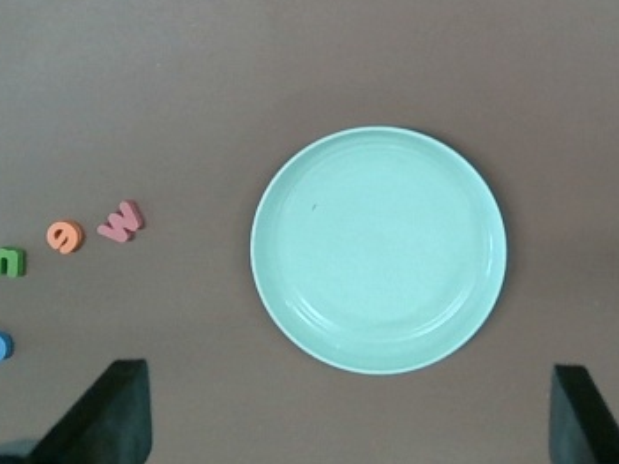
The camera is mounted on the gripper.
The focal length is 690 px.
The remaining forward travel before the fingers are even with the green plate seen at column 376, row 251 is 37.9 cm.
